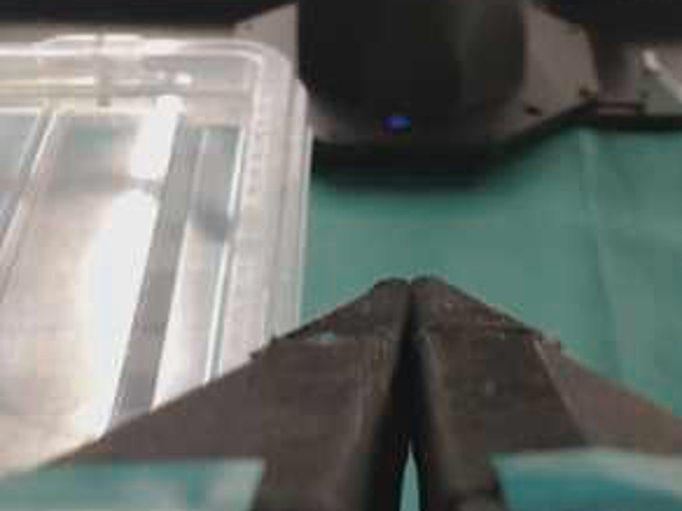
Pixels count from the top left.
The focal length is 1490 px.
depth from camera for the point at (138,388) Maybe 0.425m.
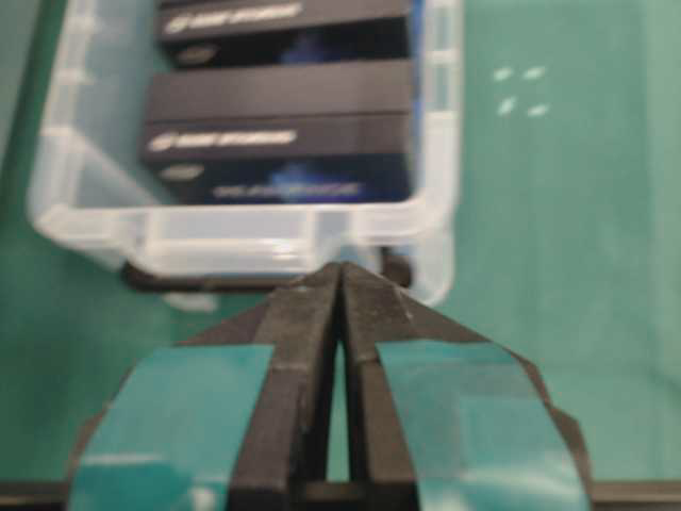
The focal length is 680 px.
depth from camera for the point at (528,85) Maybe 0.459m.
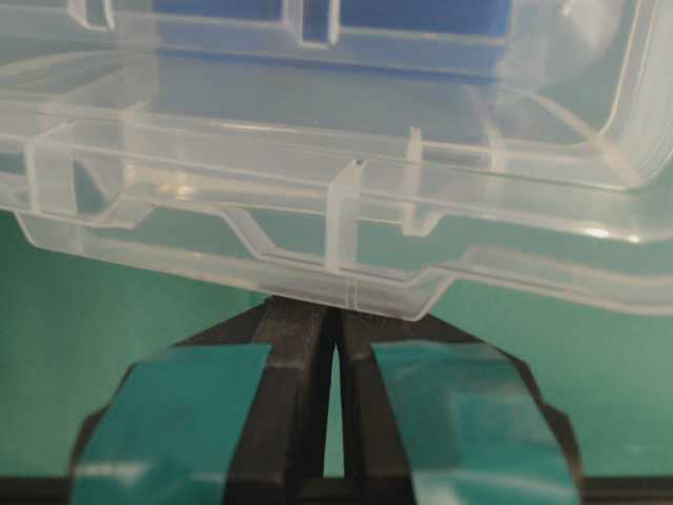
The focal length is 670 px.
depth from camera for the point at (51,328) Maybe 0.369m.
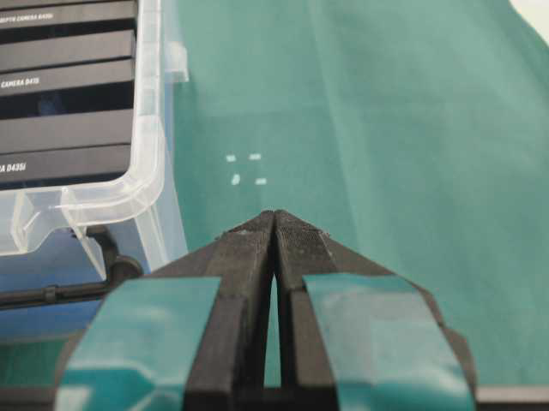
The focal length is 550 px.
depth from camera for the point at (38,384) Maybe 0.350m.
